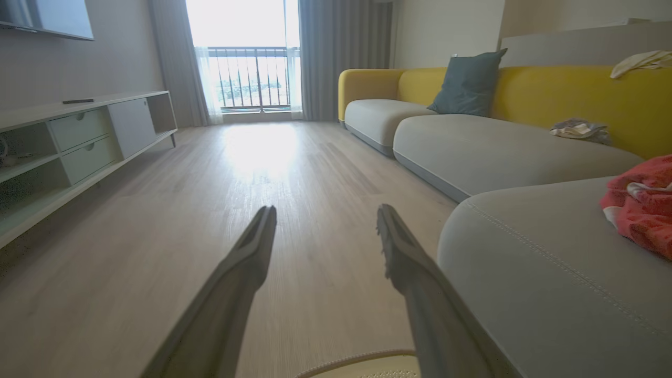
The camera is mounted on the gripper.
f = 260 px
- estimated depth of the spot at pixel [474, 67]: 160.3 cm
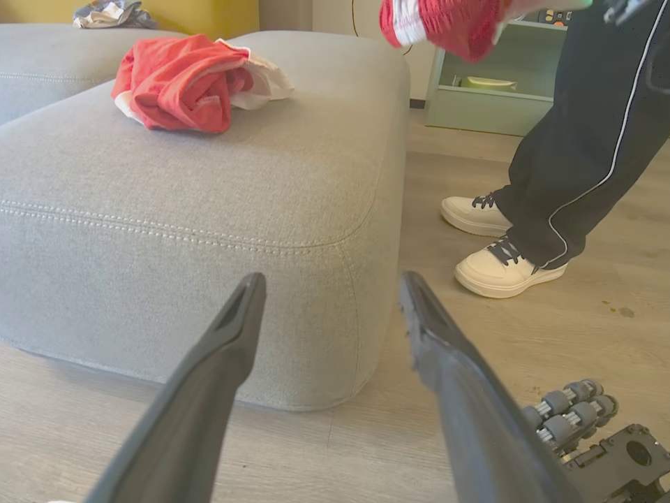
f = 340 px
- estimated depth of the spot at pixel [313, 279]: 30.6 cm
